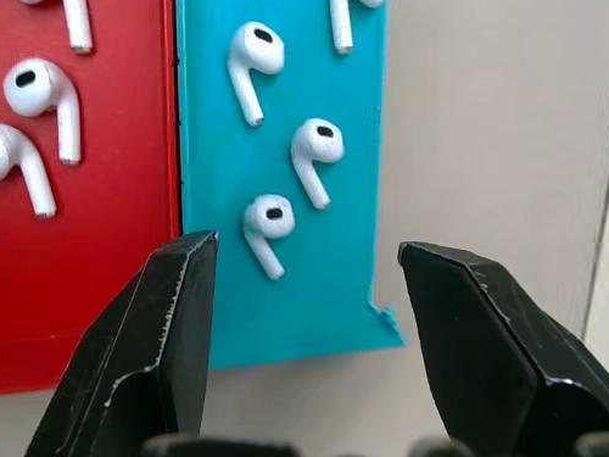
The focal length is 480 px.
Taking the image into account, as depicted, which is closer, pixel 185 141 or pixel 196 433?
pixel 196 433

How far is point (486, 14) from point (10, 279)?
0.624ft

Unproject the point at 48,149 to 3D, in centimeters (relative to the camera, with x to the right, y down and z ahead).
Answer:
(-7.9, -2.4, 14.3)

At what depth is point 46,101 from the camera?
13.2cm

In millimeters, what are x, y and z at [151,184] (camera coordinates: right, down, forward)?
(-50, -14, 153)

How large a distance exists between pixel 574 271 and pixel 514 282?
173 millimetres

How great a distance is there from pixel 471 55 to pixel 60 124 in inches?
5.76

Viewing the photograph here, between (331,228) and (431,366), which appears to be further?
(331,228)

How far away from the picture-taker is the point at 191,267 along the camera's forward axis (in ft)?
0.25

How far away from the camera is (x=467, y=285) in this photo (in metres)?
0.08

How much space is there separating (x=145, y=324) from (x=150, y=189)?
9.6 cm

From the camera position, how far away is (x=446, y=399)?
84 mm

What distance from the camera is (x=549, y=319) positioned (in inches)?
2.75

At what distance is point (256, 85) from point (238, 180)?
3.2 centimetres

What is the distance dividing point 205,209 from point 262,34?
59 mm

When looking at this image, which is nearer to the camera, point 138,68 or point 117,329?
point 117,329

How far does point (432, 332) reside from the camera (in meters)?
0.09

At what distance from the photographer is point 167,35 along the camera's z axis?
0.14 meters

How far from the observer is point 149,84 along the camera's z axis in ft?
0.48

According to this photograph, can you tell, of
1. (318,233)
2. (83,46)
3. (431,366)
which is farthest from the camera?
(318,233)

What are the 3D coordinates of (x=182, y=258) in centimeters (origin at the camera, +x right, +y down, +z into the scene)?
(-2.0, 0.5, 7.7)

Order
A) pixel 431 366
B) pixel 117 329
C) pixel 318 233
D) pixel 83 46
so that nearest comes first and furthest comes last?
1. pixel 117 329
2. pixel 431 366
3. pixel 83 46
4. pixel 318 233

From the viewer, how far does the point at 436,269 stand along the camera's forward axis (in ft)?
0.29
